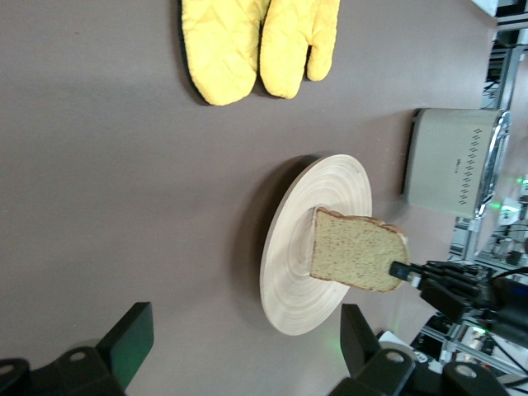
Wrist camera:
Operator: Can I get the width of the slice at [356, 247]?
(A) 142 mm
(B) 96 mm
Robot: A
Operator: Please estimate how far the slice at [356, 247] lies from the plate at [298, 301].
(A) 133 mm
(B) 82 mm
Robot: A
